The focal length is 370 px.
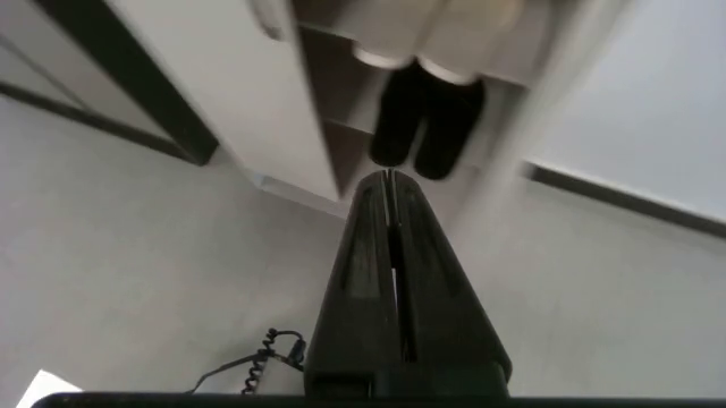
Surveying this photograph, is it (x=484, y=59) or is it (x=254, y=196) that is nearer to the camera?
(x=484, y=59)

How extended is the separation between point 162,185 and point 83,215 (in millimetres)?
236

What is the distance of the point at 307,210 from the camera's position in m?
1.003

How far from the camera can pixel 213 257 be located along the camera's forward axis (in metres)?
0.982

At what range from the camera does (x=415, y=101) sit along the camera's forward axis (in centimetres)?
68.6

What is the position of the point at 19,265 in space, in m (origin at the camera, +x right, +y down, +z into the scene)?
(-0.932, 0.168, 0.997)

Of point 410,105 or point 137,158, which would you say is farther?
point 137,158

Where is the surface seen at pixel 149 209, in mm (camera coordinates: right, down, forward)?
(-596, 14, 1031)

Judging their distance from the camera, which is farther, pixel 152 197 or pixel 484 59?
pixel 152 197

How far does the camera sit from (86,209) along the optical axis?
1.043 meters

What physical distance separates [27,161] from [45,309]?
0.470 metres

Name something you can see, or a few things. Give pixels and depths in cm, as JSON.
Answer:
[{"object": "floor", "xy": [136, 227], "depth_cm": 101.6}]

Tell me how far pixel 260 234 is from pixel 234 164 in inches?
8.90

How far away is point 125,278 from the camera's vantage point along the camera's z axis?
97.4cm

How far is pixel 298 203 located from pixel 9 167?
0.897m

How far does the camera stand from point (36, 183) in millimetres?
1077

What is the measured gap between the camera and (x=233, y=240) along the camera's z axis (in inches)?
39.09

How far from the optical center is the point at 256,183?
1027 millimetres
